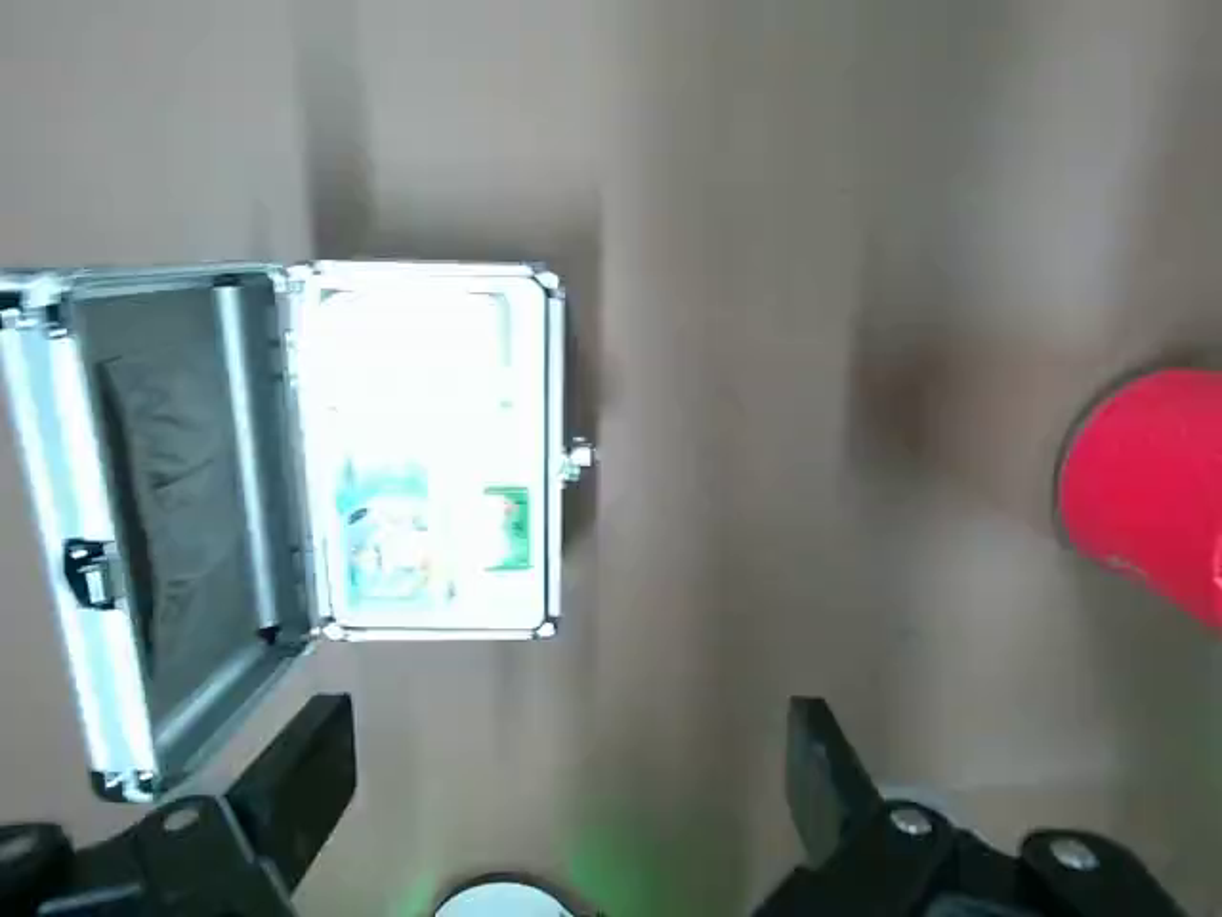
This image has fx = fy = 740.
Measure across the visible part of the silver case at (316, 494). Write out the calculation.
True size ~ 30.5 cm
Opposite edges: (39, 543), (589, 447)
Size in the image = sqrt((589 - 39)**2 + (543 - 447)**2) = 558 px
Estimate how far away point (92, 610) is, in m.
0.319
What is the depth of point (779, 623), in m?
0.672
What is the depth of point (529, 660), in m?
0.666
